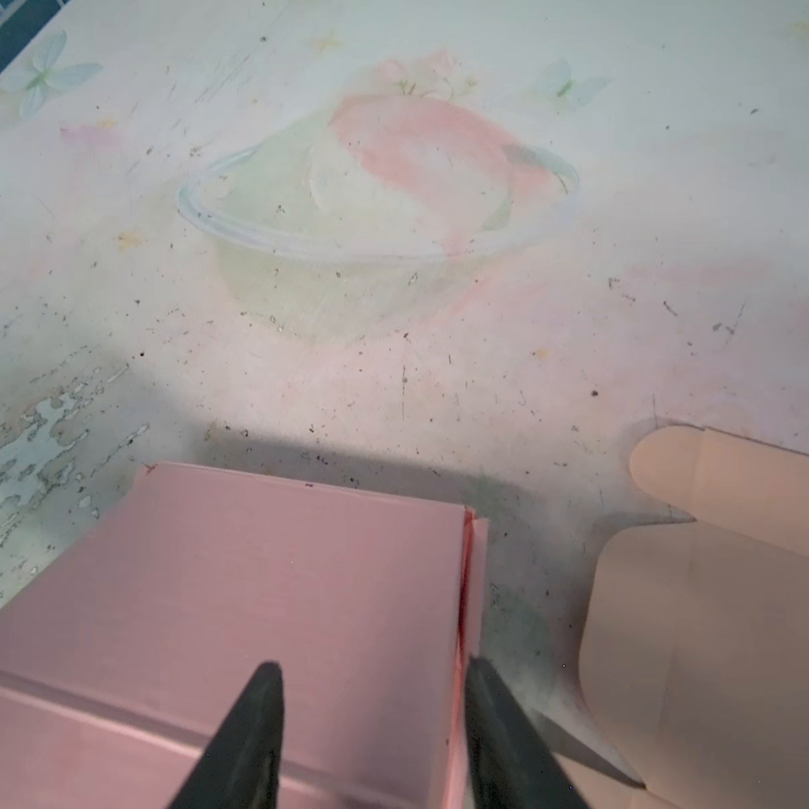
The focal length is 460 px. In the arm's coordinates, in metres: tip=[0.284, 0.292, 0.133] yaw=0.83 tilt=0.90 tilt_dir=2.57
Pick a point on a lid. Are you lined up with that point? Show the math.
Lid: at (267, 582)
Going straight down, the gripper lands at: (386, 674)
Error right in the image ≈ -0.042 m
Error up in the image ≈ 0.024 m
Image right, in the arm's axes = (cos(yaw), sin(yaw)) = (cos(0.83), sin(0.83)) = (0.675, 0.738)
Image up, in the arm's axes = (-sin(yaw), cos(yaw)) = (-0.738, 0.675)
Move = error right × image right + error up × image up = -0.042 × (0.675, 0.738) + 0.024 × (-0.738, 0.675) = (-0.046, -0.015) m
Target = tip + move = (0.284, 0.292) + (-0.046, -0.015) = (0.238, 0.277) m
Distance to move = √((-0.046)² + (-0.015)²) = 0.048 m
Lined up (within 0.02 m)? 0.048 ≥ 0.02, so no
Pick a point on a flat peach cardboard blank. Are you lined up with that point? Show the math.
Flat peach cardboard blank: at (793, 631)
Going straight down, the gripper lands at: (386, 674)
Error right in the image ≈ 0.149 m
Error up in the image ≈ 0.010 m
Image right, in the arm's axes = (cos(yaw), sin(yaw)) = (cos(0.83), sin(0.83)) = (0.675, 0.738)
Image up, in the arm's axes = (-sin(yaw), cos(yaw)) = (-0.738, 0.675)
Move = error right × image right + error up × image up = 0.149 × (0.675, 0.738) + 0.010 × (-0.738, 0.675) = (0.093, 0.117) m
Target = tip + move = (0.284, 0.292) + (0.093, 0.117) = (0.377, 0.409) m
Distance to move = √(0.093² + 0.117²) = 0.149 m
Lined up (within 0.02 m)? 0.149 ≥ 0.02, so no
